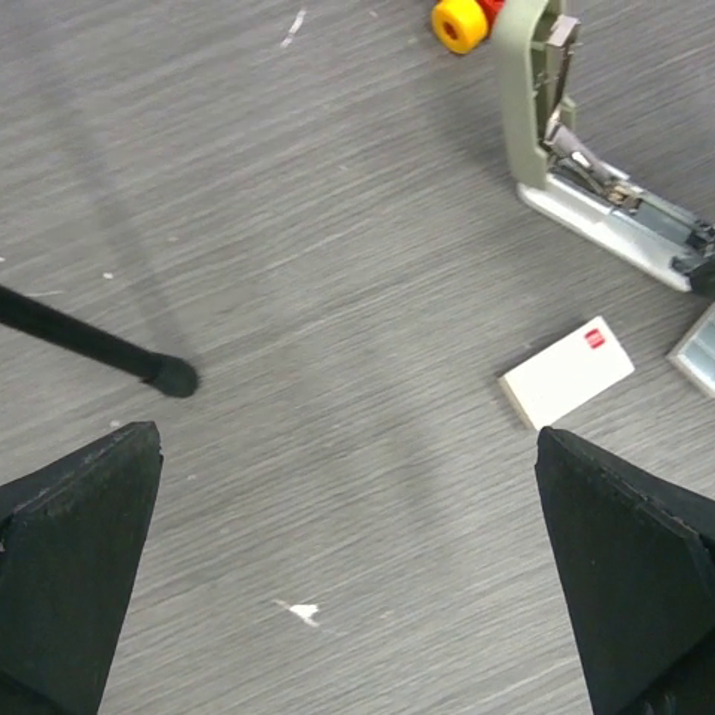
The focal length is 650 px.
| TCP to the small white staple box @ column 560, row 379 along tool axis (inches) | 4.1 |
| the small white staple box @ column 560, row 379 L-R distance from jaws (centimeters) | right 9.8 |
